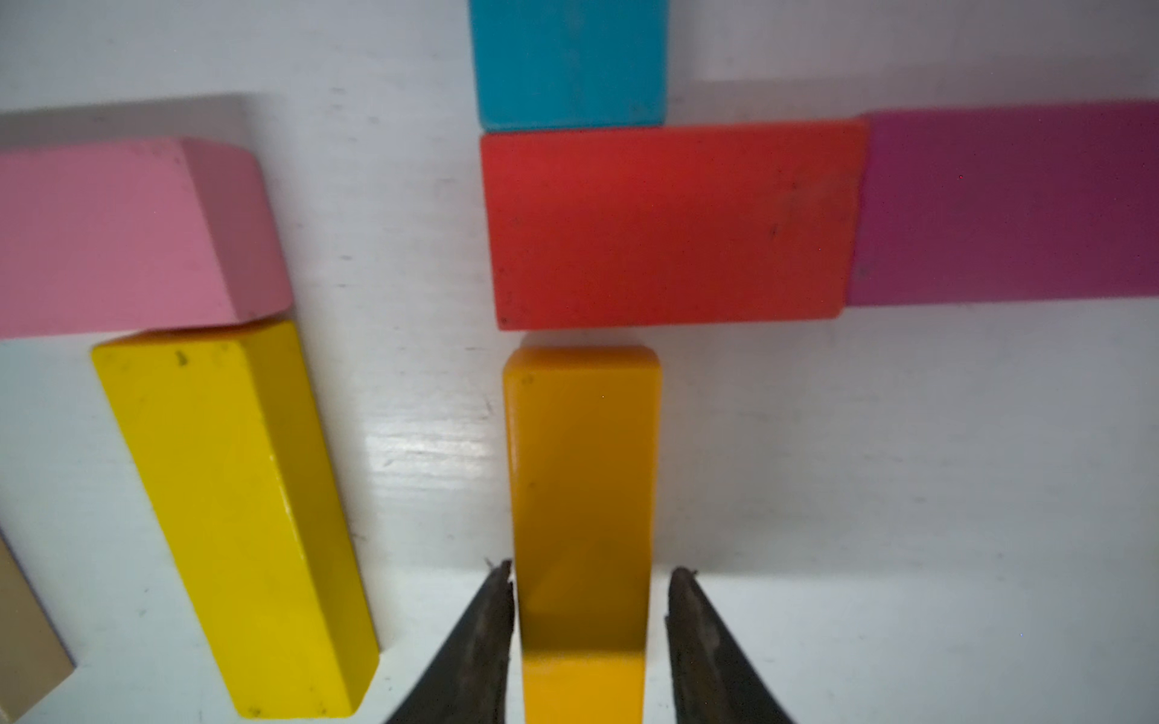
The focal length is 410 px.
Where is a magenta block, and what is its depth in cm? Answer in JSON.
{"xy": [1010, 201], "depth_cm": 6.4}
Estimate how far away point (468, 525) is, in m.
0.099
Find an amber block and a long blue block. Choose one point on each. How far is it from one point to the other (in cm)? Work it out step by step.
Amber block: at (583, 477), depth ≈ 7.8 cm
Long blue block: at (568, 62), depth ≈ 5.9 cm
Offset across the image ≈ 6.2 cm
Depth offset = 7.8 − 5.9 = 1.9 cm
Straight-line distance = √(offset across the image² + depth offset²) = √(6.2² + 1.9²) = 6.5 cm
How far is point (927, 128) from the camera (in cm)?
6.1
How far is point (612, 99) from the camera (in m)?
0.061
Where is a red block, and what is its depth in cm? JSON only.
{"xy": [670, 225], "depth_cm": 6.5}
